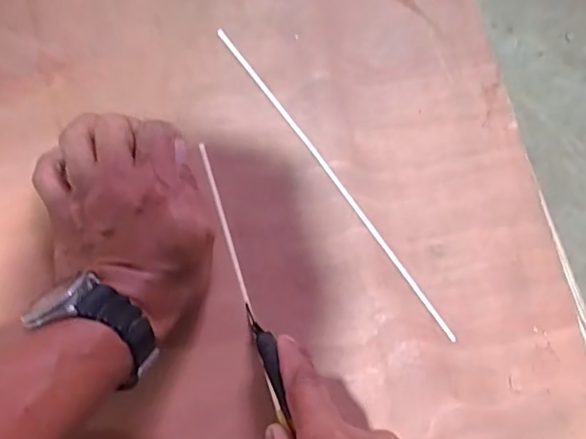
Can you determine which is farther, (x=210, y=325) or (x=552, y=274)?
(x=552, y=274)

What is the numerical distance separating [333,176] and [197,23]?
15.5 cm

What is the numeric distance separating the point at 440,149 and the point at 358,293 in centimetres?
12.4

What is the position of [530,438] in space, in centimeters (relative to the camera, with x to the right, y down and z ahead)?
(16.9, 15.6, 37.1)

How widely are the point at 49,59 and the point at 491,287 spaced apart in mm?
363

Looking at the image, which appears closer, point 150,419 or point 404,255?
point 150,419

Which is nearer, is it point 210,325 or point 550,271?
point 210,325

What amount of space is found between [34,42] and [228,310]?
9.54 inches

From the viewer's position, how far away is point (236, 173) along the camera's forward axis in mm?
379

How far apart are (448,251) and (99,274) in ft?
0.789

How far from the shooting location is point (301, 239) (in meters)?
0.376

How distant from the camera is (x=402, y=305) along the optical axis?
37.8cm

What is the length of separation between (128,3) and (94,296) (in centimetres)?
23.0

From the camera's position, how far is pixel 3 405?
215 mm

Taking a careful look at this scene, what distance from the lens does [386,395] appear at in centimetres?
36.7

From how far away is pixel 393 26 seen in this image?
0.400 m

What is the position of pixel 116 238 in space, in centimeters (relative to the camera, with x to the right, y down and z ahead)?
(-10.4, 1.1, 30.7)

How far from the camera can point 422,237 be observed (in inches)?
15.16

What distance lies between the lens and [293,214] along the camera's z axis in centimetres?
37.7

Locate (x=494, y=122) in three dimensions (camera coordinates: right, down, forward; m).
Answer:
(0.153, -0.074, 0.398)

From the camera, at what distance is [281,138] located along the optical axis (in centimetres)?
38.4
